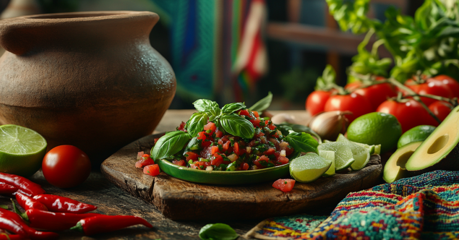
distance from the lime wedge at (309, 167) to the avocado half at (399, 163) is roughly 132 mm
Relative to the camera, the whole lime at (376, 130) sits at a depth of 603 mm.
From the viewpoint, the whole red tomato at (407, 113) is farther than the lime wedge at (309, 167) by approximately 196 mm.
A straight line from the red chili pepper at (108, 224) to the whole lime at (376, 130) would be 327 mm long.
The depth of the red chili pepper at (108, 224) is 448 mm.
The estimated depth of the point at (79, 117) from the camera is 569 mm.
